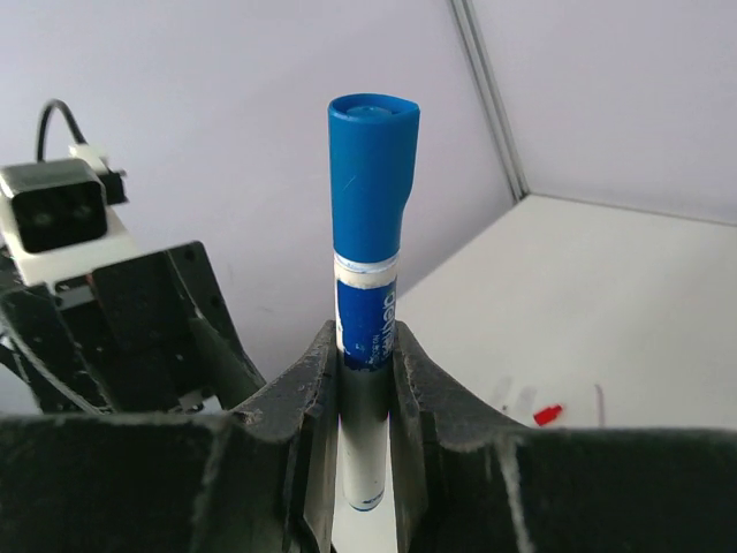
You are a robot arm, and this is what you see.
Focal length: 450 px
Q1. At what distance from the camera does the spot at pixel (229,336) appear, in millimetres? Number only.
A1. 235

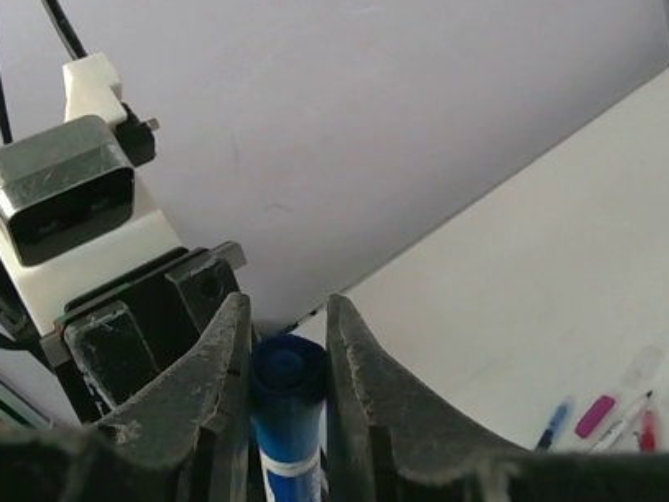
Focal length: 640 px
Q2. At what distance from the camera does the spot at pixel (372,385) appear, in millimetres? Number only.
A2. 93

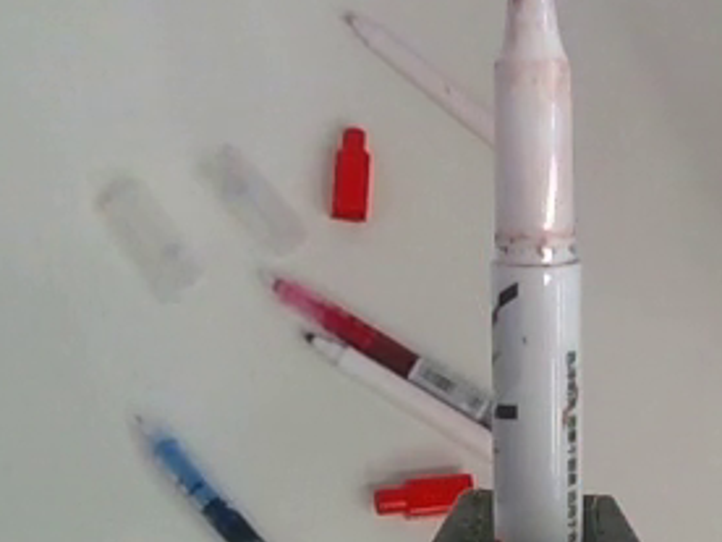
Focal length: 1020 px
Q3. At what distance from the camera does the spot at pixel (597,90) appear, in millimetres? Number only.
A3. 418

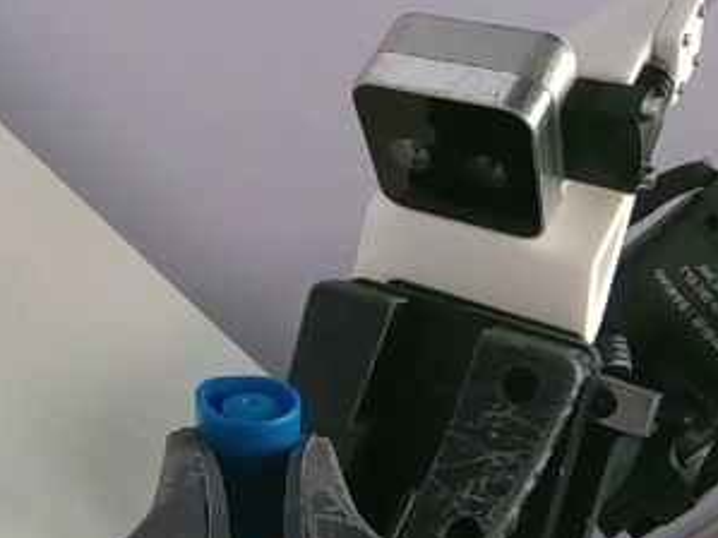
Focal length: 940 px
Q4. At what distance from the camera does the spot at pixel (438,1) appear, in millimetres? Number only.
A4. 741

